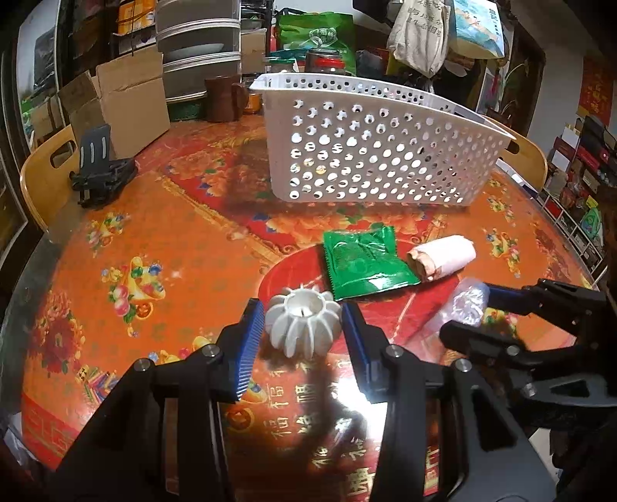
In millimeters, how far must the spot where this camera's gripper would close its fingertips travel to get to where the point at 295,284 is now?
54

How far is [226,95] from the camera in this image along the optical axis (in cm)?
43.7

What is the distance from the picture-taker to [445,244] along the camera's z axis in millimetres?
179

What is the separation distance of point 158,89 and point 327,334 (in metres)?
0.565

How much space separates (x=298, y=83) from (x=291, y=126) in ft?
0.653

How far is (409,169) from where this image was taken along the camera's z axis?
0.209 metres

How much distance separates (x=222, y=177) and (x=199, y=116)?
0.365 metres

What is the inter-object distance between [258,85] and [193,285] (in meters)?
0.179

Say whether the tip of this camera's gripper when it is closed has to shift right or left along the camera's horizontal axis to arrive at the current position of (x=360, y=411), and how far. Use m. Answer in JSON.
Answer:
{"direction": "right", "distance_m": 0.036}

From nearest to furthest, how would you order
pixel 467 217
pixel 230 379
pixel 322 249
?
1. pixel 230 379
2. pixel 322 249
3. pixel 467 217

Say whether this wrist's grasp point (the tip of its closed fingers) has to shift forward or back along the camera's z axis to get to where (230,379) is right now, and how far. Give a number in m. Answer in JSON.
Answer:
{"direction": "back", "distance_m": 0.064}

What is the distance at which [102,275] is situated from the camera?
171 millimetres

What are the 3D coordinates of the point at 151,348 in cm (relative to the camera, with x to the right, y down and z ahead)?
(-10.8, 7.6, 13.3)

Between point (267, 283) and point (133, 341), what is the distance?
0.119 m

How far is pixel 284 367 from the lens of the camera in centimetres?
13.7

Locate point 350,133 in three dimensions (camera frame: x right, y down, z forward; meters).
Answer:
(0.040, -0.091, 0.179)

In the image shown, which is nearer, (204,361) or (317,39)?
(204,361)

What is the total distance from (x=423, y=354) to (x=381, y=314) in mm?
46

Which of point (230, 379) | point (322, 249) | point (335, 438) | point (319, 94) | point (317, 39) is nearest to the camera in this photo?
point (230, 379)

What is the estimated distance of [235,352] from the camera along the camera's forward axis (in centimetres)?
7.9

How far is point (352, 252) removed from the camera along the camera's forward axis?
7.48 inches

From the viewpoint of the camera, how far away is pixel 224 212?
0.242 meters

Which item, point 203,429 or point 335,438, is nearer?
point 203,429

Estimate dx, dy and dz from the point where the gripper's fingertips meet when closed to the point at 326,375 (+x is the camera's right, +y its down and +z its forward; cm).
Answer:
(1.5, 4.9, 0.3)

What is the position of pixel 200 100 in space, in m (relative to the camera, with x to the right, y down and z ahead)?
(-0.261, -0.369, 0.488)

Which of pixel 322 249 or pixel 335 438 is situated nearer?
pixel 335 438

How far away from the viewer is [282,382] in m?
0.130
